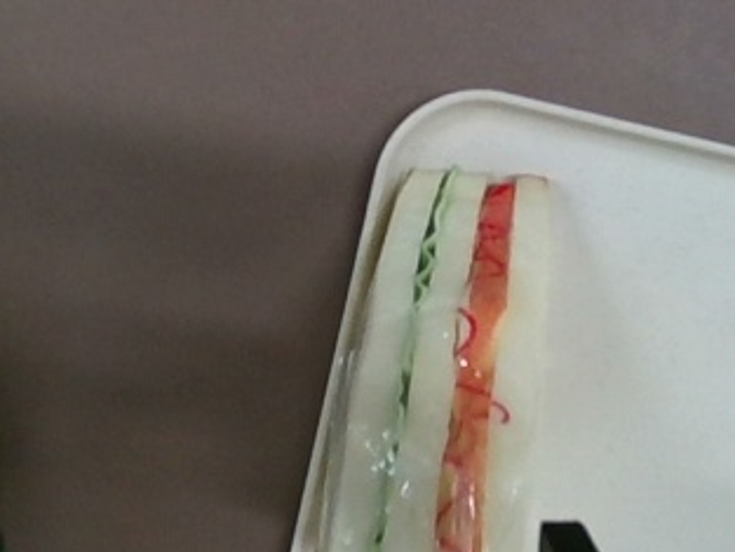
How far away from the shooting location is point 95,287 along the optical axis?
0.33 metres

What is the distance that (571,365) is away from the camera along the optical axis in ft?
1.02

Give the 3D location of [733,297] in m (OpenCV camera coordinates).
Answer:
(0.122, 0.007, 0.301)

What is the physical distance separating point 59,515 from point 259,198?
0.14 m

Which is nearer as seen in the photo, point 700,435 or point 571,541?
point 571,541

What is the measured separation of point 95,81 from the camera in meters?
0.32

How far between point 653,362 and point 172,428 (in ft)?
0.57

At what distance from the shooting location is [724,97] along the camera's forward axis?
292 millimetres

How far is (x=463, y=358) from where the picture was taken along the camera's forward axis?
278 mm

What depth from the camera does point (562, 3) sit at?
0.962 feet

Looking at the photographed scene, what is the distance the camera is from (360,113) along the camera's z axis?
0.31m

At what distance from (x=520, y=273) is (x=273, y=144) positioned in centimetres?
9.6

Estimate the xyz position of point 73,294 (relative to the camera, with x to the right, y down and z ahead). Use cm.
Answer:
(-10.6, 0.7, 33.3)

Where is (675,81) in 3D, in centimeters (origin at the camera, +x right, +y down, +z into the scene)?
(10.1, -6.4, 29.3)

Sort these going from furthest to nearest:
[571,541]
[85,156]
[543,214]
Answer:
[85,156] > [543,214] > [571,541]

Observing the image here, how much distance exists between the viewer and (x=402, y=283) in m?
0.29

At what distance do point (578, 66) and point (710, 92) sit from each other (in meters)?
0.04

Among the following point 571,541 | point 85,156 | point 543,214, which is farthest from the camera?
point 85,156

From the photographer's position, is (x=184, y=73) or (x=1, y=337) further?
(x=1, y=337)

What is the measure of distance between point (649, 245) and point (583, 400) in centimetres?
5.8

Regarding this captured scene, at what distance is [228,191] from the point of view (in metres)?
0.32

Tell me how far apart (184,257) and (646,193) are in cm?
16.1

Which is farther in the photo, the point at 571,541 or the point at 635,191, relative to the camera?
the point at 635,191
